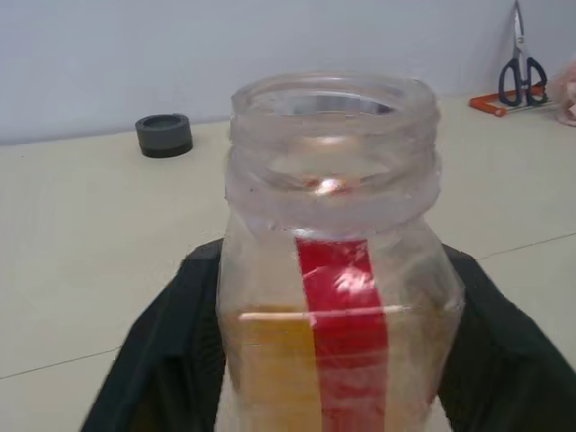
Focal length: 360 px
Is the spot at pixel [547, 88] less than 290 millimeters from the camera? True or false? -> false
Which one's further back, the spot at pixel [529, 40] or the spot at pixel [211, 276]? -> spot at pixel [529, 40]
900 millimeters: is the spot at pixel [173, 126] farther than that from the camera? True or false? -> false
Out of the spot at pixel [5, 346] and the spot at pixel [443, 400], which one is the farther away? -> spot at pixel [5, 346]
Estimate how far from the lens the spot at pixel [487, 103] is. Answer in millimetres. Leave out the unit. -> 564
